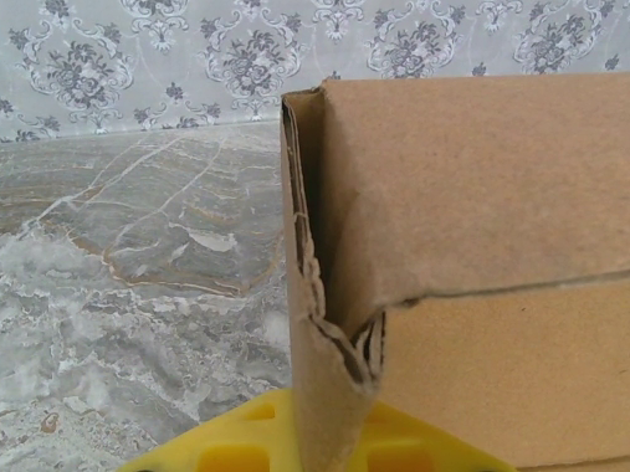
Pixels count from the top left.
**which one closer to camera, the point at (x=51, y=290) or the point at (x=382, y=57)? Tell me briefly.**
Going with the point at (x=51, y=290).

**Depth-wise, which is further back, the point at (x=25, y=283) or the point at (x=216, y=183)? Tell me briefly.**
That would be the point at (x=216, y=183).

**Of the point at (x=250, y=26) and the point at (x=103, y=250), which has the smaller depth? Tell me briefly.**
The point at (x=103, y=250).

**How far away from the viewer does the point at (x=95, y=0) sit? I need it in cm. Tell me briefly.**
Roughly 28.8 cm.

